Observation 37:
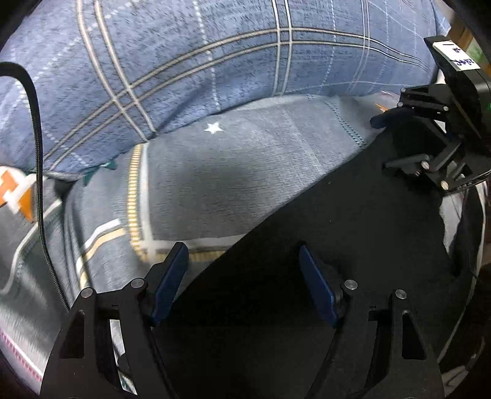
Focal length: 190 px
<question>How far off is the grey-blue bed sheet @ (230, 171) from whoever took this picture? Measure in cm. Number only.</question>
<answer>14.2</answer>
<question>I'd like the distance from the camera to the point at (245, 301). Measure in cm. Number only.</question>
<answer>9.9</answer>
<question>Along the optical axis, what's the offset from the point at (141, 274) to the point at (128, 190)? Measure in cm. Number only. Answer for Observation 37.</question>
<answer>2.6</answer>
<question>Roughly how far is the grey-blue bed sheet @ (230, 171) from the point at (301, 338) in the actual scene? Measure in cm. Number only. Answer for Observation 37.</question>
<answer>12.7</answer>
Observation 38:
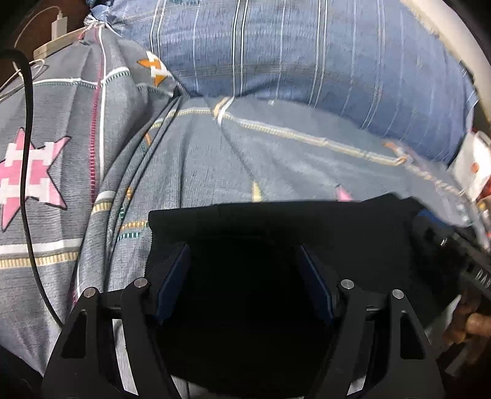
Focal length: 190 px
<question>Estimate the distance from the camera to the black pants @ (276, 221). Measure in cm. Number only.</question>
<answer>13.4</answer>
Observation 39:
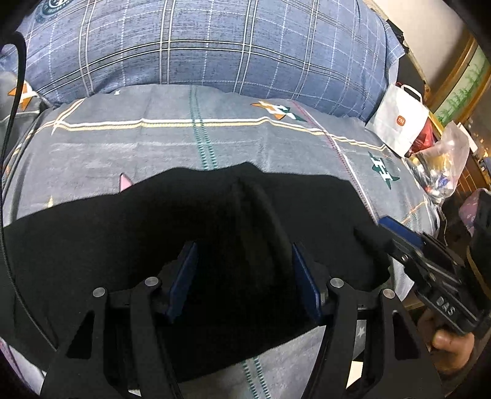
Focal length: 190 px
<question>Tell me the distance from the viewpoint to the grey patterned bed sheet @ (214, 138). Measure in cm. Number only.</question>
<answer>21.7</answer>
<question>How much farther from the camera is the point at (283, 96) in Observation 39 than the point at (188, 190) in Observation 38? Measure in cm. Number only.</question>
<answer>23.9</answer>
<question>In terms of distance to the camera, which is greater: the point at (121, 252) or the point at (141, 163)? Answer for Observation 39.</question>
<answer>point at (141, 163)</answer>
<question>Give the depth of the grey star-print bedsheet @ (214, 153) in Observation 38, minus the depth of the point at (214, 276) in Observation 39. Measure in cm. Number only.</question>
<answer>8.7</answer>
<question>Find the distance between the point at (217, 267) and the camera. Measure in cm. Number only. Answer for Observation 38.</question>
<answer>11.6</answer>
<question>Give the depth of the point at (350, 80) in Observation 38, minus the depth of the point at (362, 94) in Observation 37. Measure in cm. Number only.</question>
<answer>6.0</answer>
